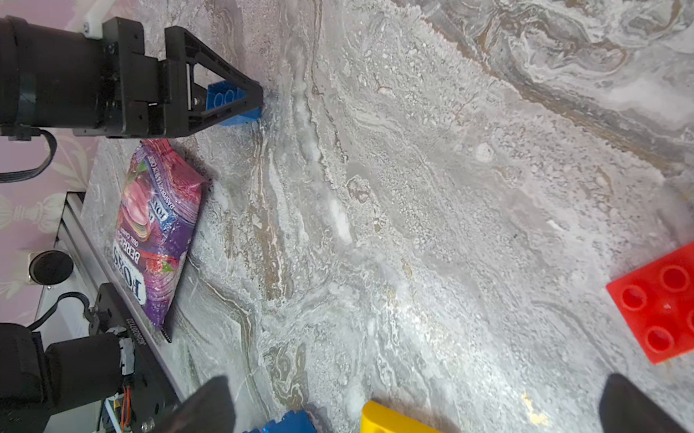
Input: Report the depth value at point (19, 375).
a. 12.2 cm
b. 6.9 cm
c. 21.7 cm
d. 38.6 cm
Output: d. 38.6 cm
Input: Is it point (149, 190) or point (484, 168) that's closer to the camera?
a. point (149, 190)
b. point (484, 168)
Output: b. point (484, 168)
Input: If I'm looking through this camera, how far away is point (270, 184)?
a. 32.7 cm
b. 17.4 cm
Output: a. 32.7 cm
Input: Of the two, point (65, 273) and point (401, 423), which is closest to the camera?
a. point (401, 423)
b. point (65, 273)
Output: a. point (401, 423)
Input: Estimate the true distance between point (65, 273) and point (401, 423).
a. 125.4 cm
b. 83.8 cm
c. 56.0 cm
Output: c. 56.0 cm
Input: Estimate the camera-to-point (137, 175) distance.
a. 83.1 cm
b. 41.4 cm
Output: b. 41.4 cm
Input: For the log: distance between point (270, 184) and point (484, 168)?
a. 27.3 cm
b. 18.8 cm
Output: b. 18.8 cm
